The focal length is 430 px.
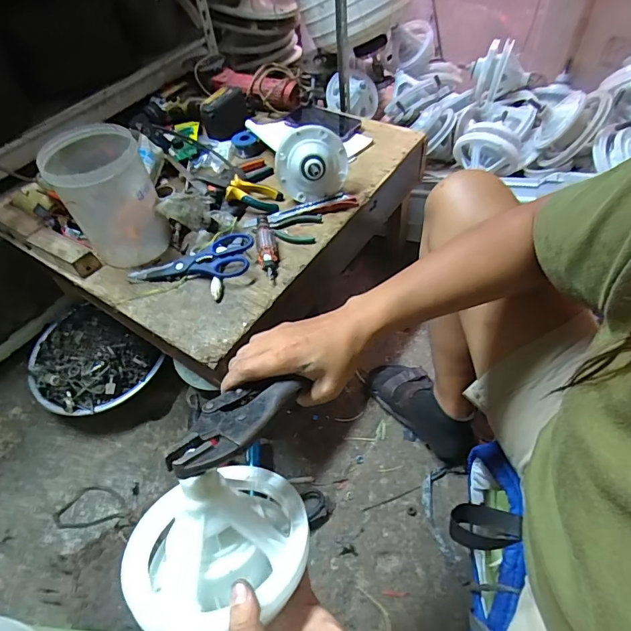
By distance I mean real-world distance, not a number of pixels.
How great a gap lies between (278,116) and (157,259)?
0.485 meters

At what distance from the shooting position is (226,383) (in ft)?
1.264

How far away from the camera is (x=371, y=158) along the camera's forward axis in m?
0.837

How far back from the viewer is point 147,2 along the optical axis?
885 millimetres

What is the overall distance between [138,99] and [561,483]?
3.583 ft

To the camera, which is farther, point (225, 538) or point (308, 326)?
point (308, 326)

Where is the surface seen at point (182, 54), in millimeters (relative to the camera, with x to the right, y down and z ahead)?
(-300, -588, 966)

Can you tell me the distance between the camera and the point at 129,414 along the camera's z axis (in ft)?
3.019

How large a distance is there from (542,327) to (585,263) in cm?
16.6

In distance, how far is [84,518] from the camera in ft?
2.580

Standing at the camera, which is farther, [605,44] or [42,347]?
[605,44]

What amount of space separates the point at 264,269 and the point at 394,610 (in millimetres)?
564

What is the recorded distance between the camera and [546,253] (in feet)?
1.272

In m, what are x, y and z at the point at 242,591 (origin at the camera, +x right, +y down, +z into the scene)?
(-0.050, 0.188, 0.292)

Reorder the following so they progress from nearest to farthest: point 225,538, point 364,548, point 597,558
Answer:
point 597,558 → point 225,538 → point 364,548

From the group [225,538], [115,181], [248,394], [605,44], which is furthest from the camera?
[605,44]

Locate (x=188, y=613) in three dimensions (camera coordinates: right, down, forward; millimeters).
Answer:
(-89, 209, 301)

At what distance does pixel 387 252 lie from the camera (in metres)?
1.111

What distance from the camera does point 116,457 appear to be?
2.817 ft

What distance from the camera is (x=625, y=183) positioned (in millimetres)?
293

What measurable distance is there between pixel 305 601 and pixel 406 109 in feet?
3.613

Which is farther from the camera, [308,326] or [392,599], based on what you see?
[392,599]

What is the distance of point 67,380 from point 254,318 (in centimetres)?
46.7
